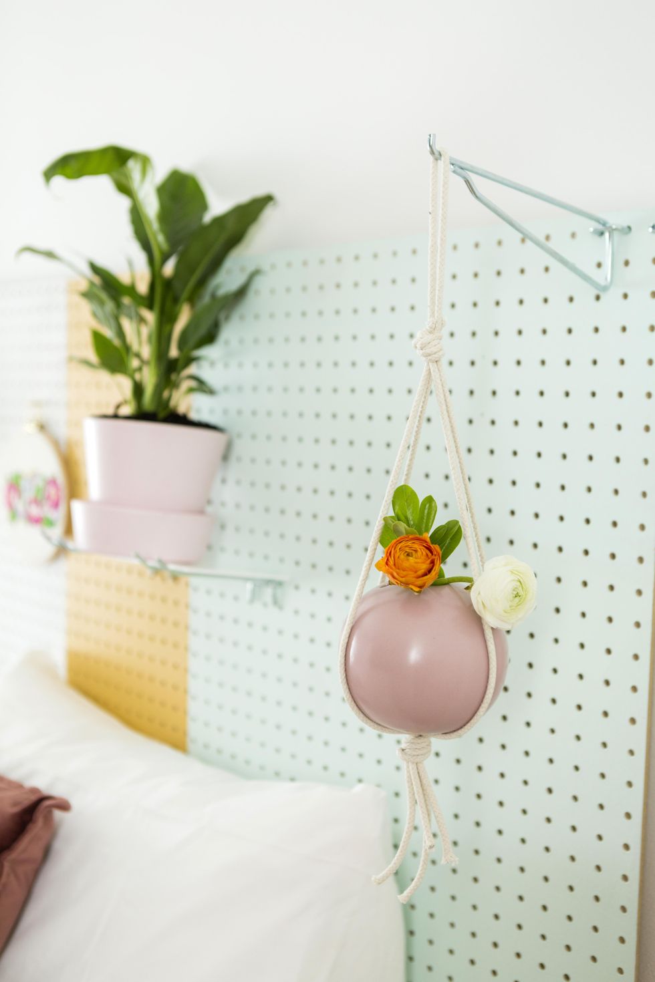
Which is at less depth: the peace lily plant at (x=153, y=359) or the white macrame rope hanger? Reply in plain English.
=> The white macrame rope hanger is closest.
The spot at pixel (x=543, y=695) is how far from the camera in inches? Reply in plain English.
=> Maybe 44.7 in.
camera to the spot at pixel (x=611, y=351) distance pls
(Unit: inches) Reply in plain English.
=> I'd say 43.4 in.
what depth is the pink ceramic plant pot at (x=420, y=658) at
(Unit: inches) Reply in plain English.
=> 37.4 in, roughly.
